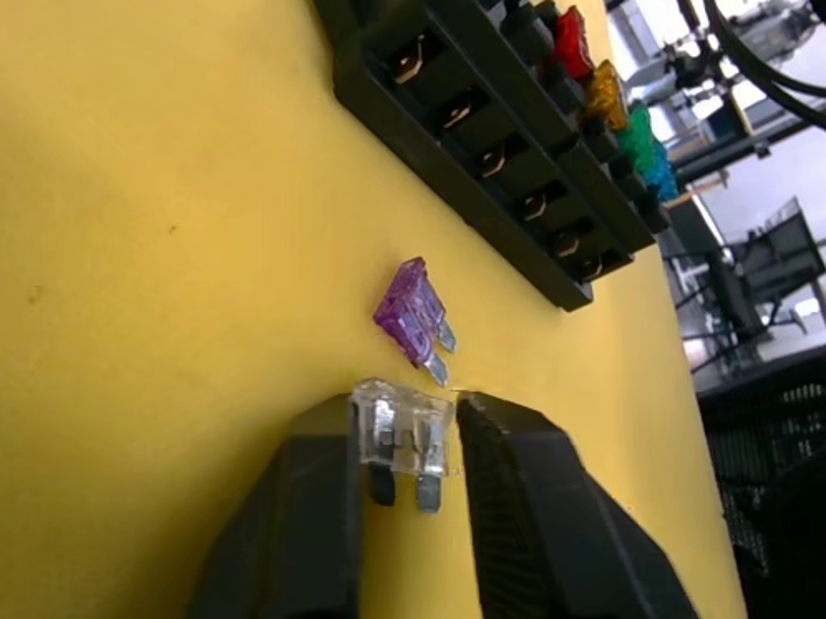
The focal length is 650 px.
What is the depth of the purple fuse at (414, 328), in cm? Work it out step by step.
Real size ≈ 2.0 cm
Edges: (394, 278), (436, 381)
Size in pixels = √((436 − 394)² + (381 − 278)²) = 111 px
Distance = focal length × real size ÷ size in pixels = 650 × 2.0 ÷ 111 = 11.7 cm
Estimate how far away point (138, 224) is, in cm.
7.9
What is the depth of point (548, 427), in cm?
8.3
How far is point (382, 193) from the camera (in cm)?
12.5
